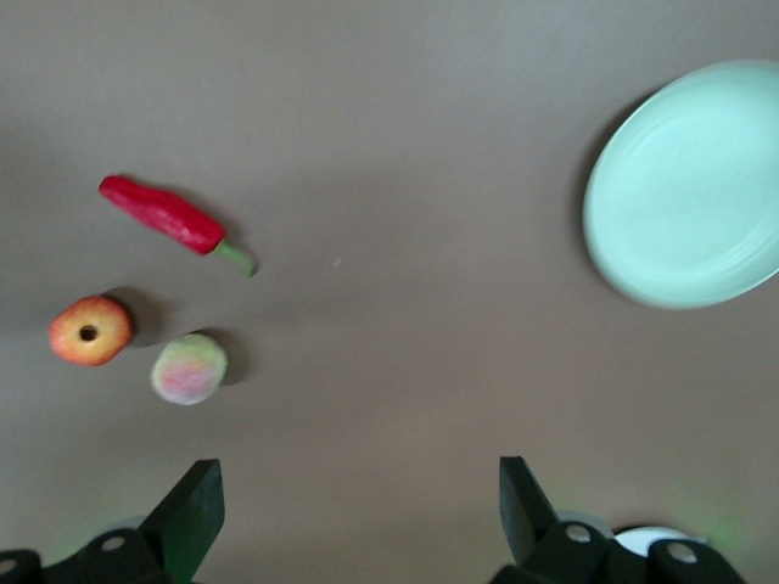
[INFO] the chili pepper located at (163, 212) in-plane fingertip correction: left: 21 cm; up: 11 cm
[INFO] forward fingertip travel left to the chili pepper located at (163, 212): 32 cm
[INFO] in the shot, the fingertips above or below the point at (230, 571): above
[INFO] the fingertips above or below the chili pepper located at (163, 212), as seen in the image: below
